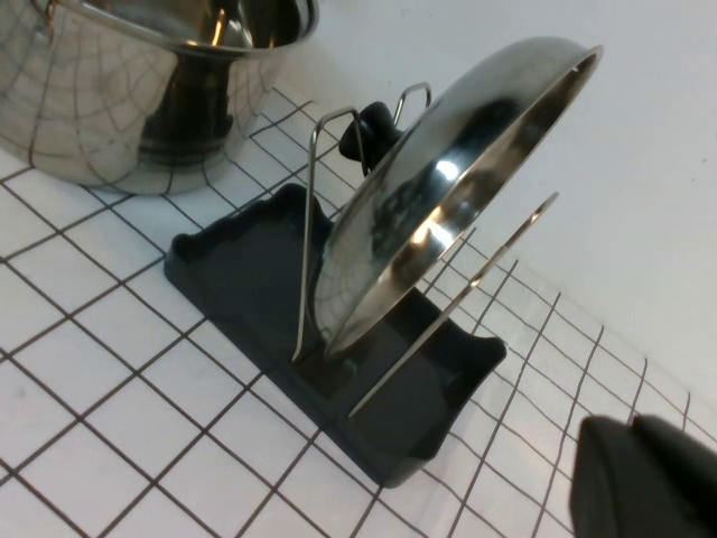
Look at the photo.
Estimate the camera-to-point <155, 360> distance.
0.389 m
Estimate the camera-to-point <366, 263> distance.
0.303 m
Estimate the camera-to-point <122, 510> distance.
0.327 m
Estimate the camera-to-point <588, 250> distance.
0.603 m
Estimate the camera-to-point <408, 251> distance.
0.439 m
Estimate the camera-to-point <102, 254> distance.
0.420 m
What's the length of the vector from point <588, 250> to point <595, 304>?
0.055 m
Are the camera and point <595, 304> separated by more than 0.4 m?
yes
